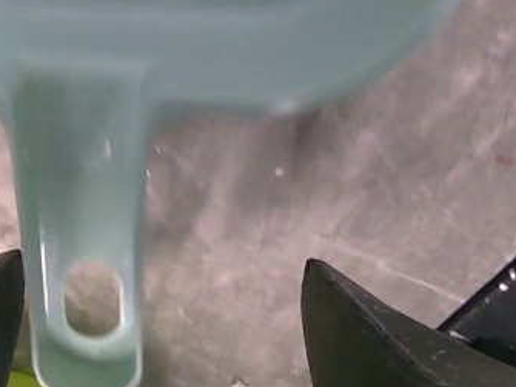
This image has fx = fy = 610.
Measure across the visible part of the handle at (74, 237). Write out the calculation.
True span ≈ 3.3 cm
Opposite edges: (22, 237), (140, 237)
Span in pixels = 140 - 22 = 118 px
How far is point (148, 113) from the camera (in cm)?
15.0
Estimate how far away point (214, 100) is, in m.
0.146
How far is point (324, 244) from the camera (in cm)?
18.0
